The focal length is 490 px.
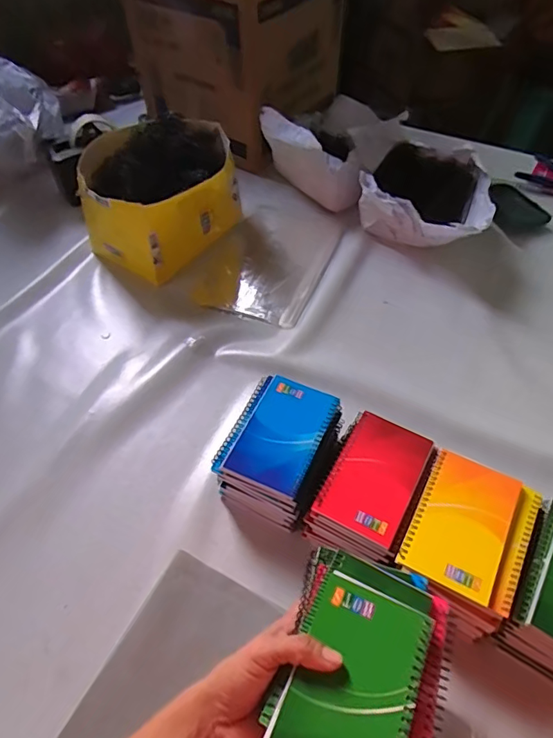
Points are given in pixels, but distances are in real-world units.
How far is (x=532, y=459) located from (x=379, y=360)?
8.81 inches

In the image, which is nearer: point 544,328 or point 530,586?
point 530,586

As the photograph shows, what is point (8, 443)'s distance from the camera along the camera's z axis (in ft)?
1.94

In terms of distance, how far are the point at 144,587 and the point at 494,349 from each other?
0.54 metres

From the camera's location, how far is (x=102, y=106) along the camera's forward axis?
1.07 metres

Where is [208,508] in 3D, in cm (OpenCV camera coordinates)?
(-7.5, 15.5, 54.1)

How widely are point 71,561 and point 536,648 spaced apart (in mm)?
464

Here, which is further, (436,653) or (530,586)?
(530,586)

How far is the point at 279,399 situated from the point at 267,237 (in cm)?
39.3

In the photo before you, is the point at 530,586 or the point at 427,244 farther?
the point at 427,244

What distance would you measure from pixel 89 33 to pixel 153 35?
29.4 cm

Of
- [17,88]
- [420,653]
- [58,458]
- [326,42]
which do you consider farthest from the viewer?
[326,42]

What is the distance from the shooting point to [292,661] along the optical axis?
0.33m

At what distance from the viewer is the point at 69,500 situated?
549 mm

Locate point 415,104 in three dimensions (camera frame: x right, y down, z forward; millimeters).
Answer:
(494, -941, 1739)

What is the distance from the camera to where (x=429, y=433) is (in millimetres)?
608

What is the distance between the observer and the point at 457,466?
1.623 ft

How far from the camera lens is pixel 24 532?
53.2cm

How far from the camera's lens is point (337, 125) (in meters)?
0.88

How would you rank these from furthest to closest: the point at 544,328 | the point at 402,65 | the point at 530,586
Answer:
the point at 402,65
the point at 544,328
the point at 530,586

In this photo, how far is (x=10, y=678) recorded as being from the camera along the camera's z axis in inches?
17.70

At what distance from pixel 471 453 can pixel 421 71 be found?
1.54 m

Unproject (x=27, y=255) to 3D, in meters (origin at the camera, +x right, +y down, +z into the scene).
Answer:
(-0.467, -0.211, 0.914)
